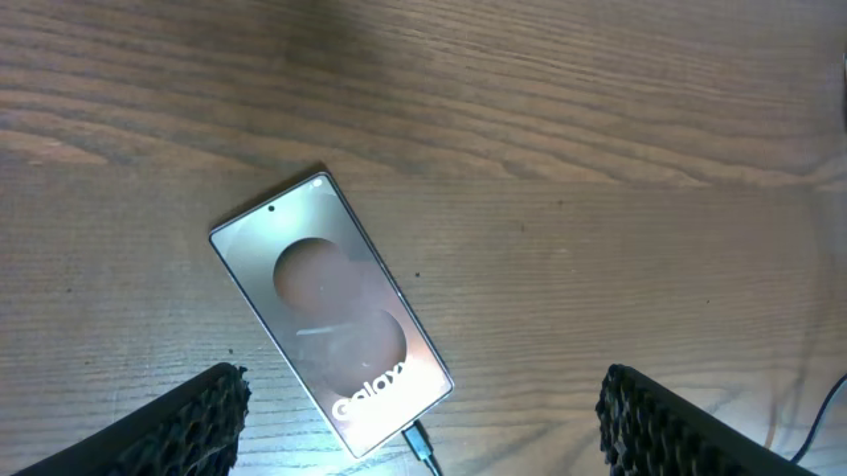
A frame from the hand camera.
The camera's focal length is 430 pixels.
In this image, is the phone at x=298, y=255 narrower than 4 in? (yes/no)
yes

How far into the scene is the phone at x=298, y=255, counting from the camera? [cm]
25.6 cm

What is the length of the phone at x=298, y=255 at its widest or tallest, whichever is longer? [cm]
16.5 cm

